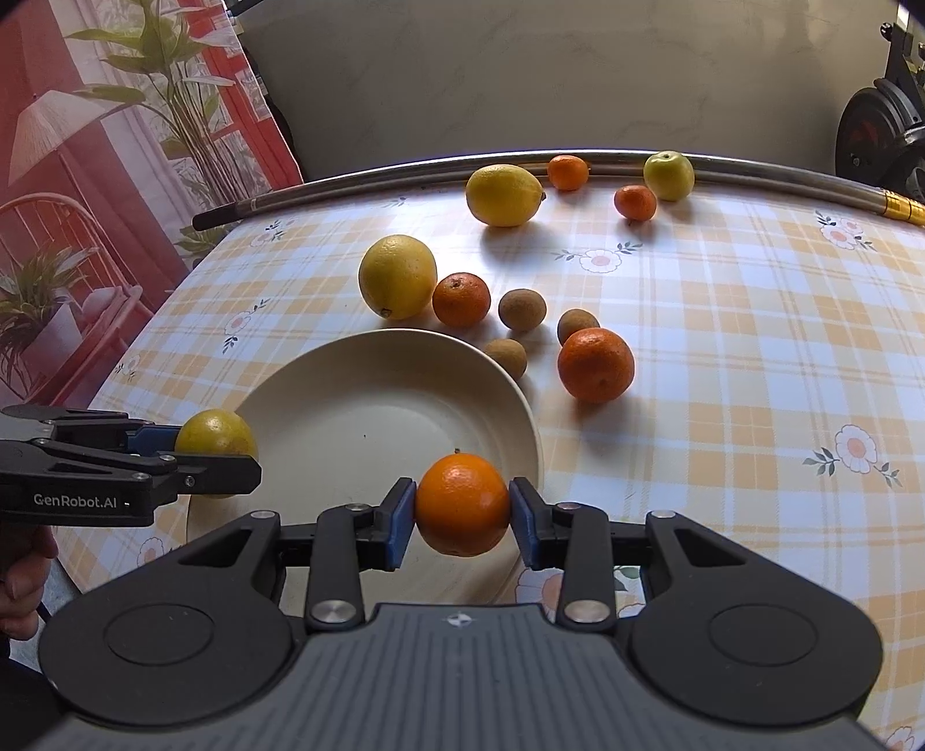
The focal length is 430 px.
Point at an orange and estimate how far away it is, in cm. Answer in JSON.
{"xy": [463, 503], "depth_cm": 12.2}
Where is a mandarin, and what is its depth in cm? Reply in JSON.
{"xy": [461, 299], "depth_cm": 26.5}
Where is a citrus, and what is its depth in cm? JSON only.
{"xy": [215, 434], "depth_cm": 18.9}
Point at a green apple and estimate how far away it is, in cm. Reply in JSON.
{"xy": [668, 175], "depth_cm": 30.8}
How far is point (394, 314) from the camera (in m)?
0.28
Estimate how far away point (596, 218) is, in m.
0.34
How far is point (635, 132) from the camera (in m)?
1.12
